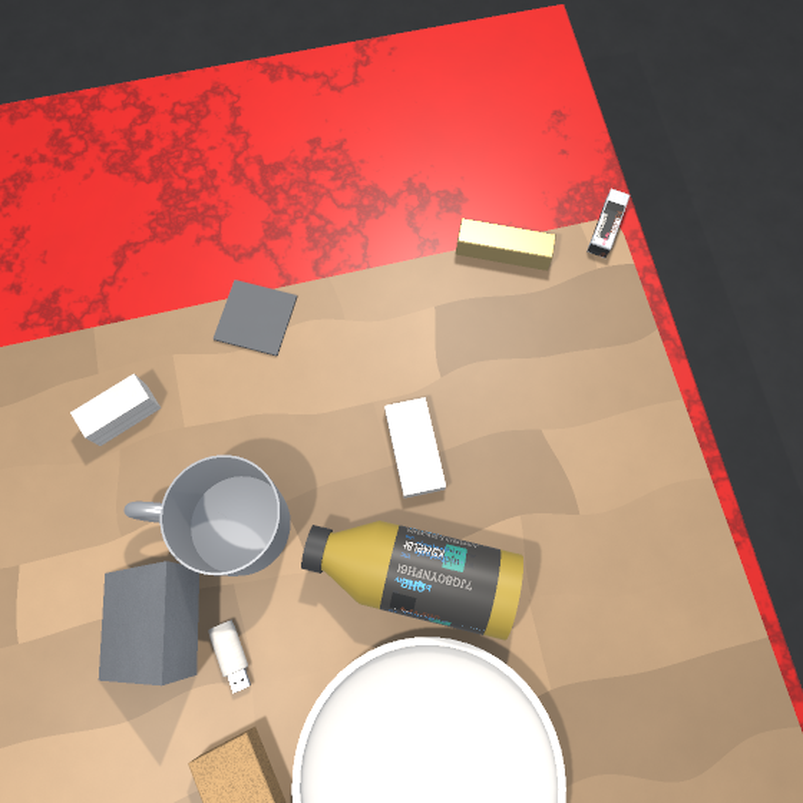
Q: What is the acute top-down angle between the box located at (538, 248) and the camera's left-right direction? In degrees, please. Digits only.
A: 11
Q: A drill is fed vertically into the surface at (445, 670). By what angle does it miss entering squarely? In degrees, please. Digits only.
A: 25
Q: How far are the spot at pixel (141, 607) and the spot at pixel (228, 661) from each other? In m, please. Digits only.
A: 0.071
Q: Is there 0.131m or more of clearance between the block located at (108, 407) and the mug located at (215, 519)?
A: no
